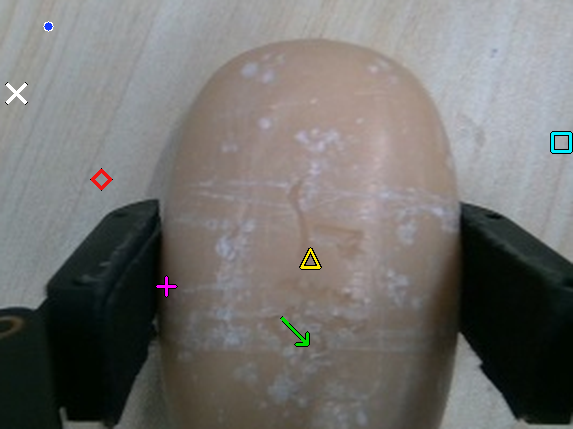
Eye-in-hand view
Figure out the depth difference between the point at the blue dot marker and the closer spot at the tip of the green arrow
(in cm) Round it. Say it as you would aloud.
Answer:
four centimetres
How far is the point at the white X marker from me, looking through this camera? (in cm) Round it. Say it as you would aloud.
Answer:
eleven centimetres
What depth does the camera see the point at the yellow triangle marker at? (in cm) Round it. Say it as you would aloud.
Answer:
seven centimetres
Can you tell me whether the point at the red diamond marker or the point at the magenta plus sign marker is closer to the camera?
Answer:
the point at the magenta plus sign marker
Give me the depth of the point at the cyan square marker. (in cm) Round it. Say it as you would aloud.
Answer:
twelve centimetres
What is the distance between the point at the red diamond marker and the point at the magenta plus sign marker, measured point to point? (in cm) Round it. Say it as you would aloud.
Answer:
four centimetres
